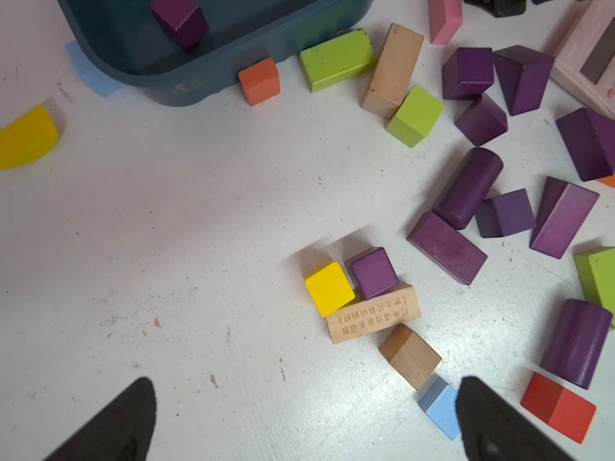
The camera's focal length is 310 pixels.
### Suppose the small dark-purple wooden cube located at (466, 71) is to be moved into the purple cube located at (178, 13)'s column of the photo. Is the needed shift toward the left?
yes

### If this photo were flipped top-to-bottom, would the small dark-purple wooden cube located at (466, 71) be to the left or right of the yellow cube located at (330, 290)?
right

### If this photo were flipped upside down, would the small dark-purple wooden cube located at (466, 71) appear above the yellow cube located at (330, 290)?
no

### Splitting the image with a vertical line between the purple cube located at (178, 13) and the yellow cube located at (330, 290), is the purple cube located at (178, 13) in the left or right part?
left

